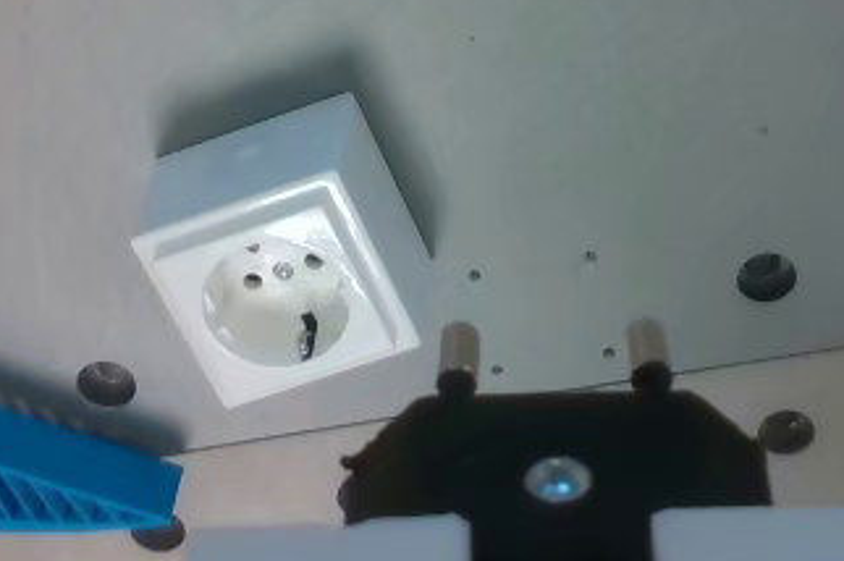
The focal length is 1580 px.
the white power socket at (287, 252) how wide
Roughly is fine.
approximately 69 mm
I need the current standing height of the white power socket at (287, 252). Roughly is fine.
approximately 48 mm
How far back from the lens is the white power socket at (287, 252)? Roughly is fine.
approximately 420 mm
